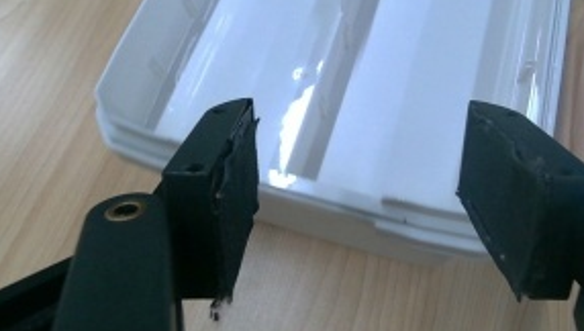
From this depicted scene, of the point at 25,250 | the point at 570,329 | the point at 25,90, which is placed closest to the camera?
the point at 570,329

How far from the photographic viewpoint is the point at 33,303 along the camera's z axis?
7.4cm

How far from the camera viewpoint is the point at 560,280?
79 mm

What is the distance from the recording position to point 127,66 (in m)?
0.22

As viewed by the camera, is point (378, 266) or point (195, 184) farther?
point (378, 266)

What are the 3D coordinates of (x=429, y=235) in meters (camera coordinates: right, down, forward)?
(0.049, 0.025, 0.156)

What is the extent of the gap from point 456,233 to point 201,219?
10.5cm

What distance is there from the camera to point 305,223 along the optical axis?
0.25 metres

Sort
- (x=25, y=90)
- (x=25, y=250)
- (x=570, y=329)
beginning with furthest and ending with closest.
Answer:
1. (x=25, y=90)
2. (x=25, y=250)
3. (x=570, y=329)

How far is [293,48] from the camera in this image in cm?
26.8

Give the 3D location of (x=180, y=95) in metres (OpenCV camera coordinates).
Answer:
(-0.063, -0.041, 0.261)

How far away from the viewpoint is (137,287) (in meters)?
0.06

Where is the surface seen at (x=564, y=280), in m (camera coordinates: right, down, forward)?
(0.051, 0.021, 0.079)

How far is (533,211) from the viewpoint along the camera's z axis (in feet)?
0.25

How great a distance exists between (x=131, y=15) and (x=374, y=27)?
0.726 ft

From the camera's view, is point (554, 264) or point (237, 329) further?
point (237, 329)

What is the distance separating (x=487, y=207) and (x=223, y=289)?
0.187 ft

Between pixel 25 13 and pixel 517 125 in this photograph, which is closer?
pixel 517 125

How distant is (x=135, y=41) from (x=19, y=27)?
0.784 feet

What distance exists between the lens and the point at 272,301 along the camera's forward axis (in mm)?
278

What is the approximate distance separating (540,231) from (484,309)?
20.3 cm

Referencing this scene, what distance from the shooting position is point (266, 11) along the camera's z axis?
0.28m
